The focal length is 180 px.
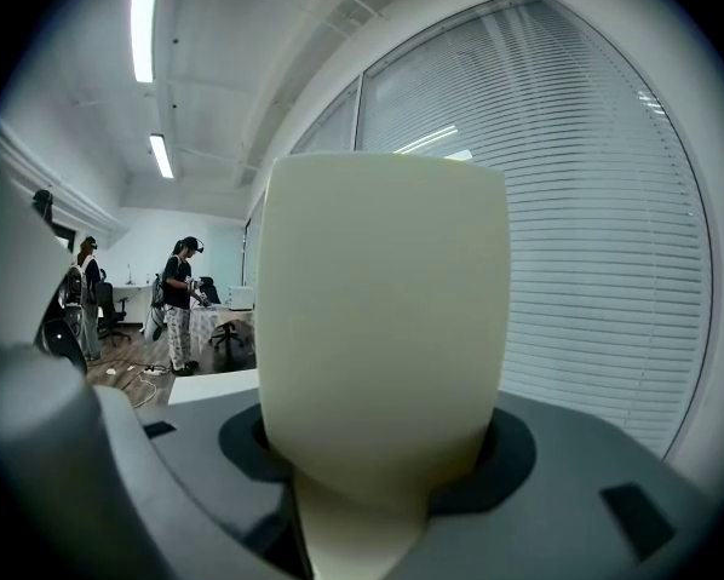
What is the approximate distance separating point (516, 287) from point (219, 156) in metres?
4.81

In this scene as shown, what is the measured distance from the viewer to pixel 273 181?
4.9cm

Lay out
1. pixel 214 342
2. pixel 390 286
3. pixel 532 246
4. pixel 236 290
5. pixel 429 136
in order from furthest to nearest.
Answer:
pixel 214 342 > pixel 236 290 > pixel 429 136 > pixel 532 246 > pixel 390 286

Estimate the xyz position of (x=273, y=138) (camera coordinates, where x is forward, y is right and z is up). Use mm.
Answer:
(2501, -1603, 2651)

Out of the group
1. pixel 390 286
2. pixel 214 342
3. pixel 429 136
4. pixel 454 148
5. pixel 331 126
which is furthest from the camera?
pixel 214 342

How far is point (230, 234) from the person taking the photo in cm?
348.7

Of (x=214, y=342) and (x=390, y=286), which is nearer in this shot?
(x=390, y=286)

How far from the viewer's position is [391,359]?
0.05 m

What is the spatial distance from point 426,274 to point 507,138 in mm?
571

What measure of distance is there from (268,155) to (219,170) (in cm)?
157.6

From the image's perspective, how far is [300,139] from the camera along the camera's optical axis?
4.686 feet

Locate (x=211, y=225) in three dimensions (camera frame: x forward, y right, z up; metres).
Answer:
(3.201, -3.250, 1.353)

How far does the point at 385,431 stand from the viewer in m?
0.05

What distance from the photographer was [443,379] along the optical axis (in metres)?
0.05

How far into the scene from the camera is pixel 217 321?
1.61 m

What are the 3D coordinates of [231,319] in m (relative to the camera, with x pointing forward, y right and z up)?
(1.723, -1.386, -0.312)

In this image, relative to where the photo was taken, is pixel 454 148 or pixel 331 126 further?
pixel 331 126

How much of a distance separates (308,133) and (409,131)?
1.37m

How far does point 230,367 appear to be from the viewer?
189.1 centimetres

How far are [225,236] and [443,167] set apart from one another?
15.303ft

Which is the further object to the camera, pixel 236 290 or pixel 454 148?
pixel 236 290

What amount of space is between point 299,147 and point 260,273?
2.14m

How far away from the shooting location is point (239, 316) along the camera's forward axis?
1.79 m
